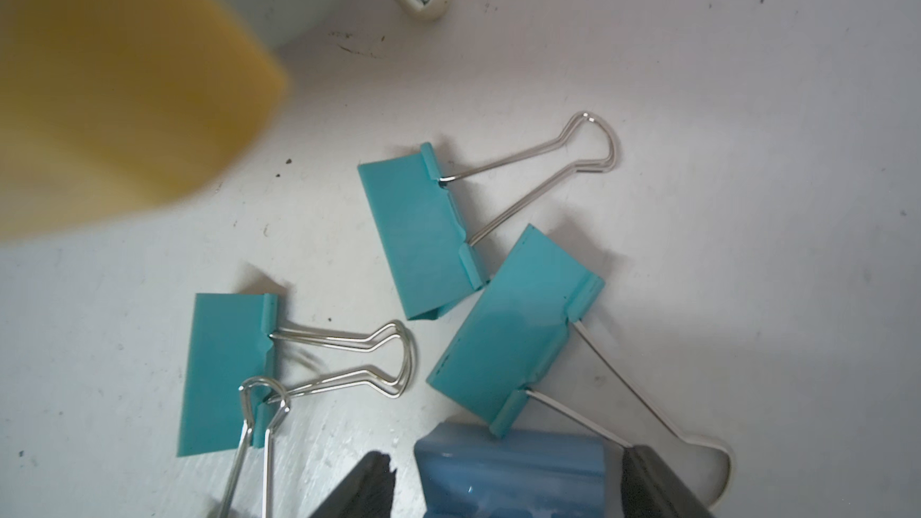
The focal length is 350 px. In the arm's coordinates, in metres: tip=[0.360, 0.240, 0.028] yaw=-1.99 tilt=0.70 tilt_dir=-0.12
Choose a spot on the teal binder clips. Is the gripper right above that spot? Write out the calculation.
Teal binder clips: pixel (517, 333)
Going straight down, the gripper lands at: (498, 462)
Offset right in the picture ≈ 0.006 m
Offset up in the picture ≈ 0.031 m
Picture right, in the arm's axes = (cos(yaw), sin(yaw)) = (cos(-1.99), sin(-1.99)) = (-0.407, -0.913)
Picture up, in the arm's axes = (-sin(yaw), cos(yaw)) = (0.913, -0.407)
Move = offset right · picture right + offset up · picture up = 0.006 · (-0.407, -0.913) + 0.031 · (0.913, -0.407) = (0.026, -0.018) m
New position = tip + move = (0.360, 0.240) + (0.026, -0.018) = (0.386, 0.222) m
Distance to move = √(0.026² + (-0.018)²) = 0.032 m
Lined up (within 0.02 m)? 0.032 ≥ 0.02, so no
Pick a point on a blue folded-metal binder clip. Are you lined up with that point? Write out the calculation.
Blue folded-metal binder clip: pixel (512, 481)
Going straight down, the gripper lands at: (498, 462)
Offset right in the picture ≈ 0.005 m
Offset up in the picture ≈ -0.002 m
Picture right, in the arm's axes = (cos(yaw), sin(yaw)) = (cos(-1.99), sin(-1.99)) = (-0.407, -0.913)
Picture up, in the arm's axes = (-sin(yaw), cos(yaw)) = (0.913, -0.407)
Move = offset right · picture right + offset up · picture up = 0.005 · (-0.407, -0.913) + (-0.002) · (0.913, -0.407) = (-0.004, -0.004) m
New position = tip + move = (0.360, 0.240) + (-0.004, -0.004) = (0.356, 0.236) m
Distance to move = √((-0.004)² + (-0.004)²) = 0.006 m
Lined up (within 0.02 m)? 0.006 < 0.02, so yes
